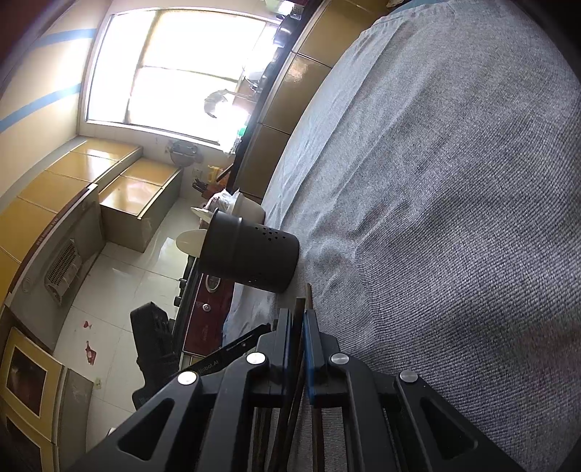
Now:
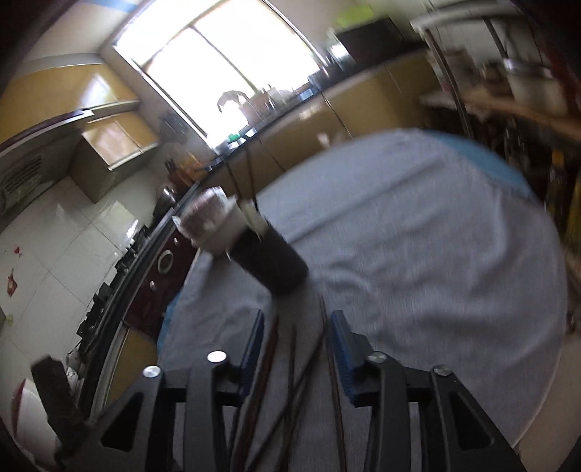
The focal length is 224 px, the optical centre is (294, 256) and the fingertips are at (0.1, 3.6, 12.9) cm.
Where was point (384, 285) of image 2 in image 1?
[376, 242]
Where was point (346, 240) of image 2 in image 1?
[331, 189]
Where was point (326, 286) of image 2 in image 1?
[312, 268]
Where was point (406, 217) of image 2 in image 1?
[390, 108]
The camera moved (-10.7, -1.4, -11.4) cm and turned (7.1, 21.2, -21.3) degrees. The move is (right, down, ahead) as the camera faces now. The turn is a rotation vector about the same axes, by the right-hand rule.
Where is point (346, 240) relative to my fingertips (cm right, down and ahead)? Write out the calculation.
In image 1: (331, 189)
Lens distortion: small
Without the rotation = (331, 189) rotated by (-7.1, -21.2, 21.3) degrees = (265, 221)
Shift in x = 265 − 346 = -81 px
Pixels from centre = 265 − 294 = -29 px
Depth = (focal length × move right − pixels from centre × move ahead) ÷ shift = (224 × (-10.7) − (-29) × (-11.4)) ÷ (-81) = (-2396.8 − 330.6) ÷ (-81) = -2727.4 ÷ (-81) = 33.7 cm
Right of the camera ≈ 8.1 cm
Down from the camera ≈ -2.4 cm
From the fingertips = (right, down, depth) − fingertips = (8.1, -2.4, 33.7) − (0.1, 3.6, 12.9) = (8.0, -6.0, 20.8) cm
If I closed now, would that point be between the fingertips? no
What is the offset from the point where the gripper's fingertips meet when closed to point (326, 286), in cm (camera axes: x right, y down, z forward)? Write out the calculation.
In image 1: (312, 268)
Lens distortion: small
Without the rotation = (312, 268) rotated by (-7.1, -21.2, 21.3) degrees = (217, 287)
Shift in x = 217 − 326 = -109 px
Pixels from centre = 217 − 294 = -77 px
Depth = (focal length × move right − pixels from centre × move ahead) ÷ shift = (224 × (-10.7) − (-77) × (-11.4)) ÷ (-109) = (-2396.8 − 877.8) ÷ (-109) = -3274.6 ÷ (-109) = 30.0 cm
Right of the camera = (x − centre x) × depth ÷ focal length = (326 − 294) × 30.0 ÷ 224 = 4.3 cm
Down from the camera = (y − centre y) × depth ÷ focal length = (286 − 256) × 30.0 ÷ 224 = 4.0 cm
From the fingertips = (right, down, depth) − fingertips = (4.3, 4.0, 30.0) − (0.1, 3.6, 12.9) = (4.2, 0.4, 17.1) cm
If I closed now, would that point be between the fingertips? no
